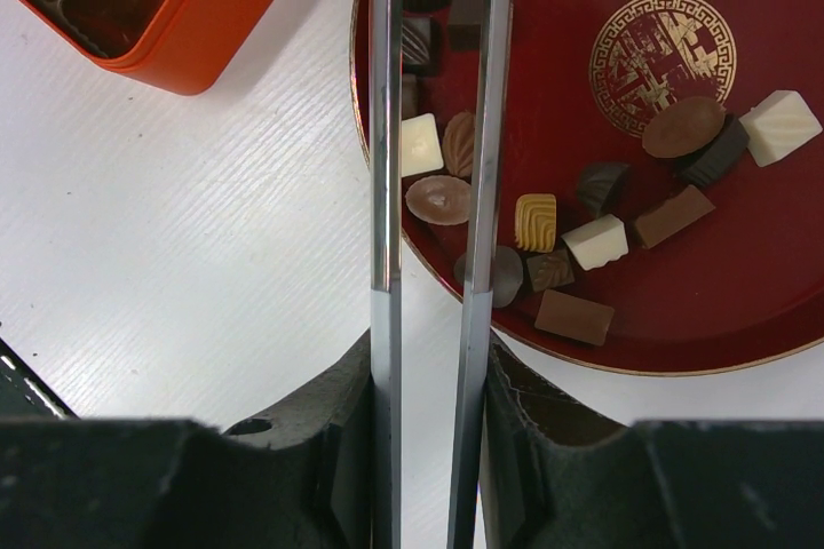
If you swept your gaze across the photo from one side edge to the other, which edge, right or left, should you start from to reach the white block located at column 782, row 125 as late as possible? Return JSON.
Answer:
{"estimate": "left"}
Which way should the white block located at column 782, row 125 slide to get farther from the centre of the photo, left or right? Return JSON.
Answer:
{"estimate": "right"}
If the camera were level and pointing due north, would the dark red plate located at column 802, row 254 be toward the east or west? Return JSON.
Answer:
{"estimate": "east"}
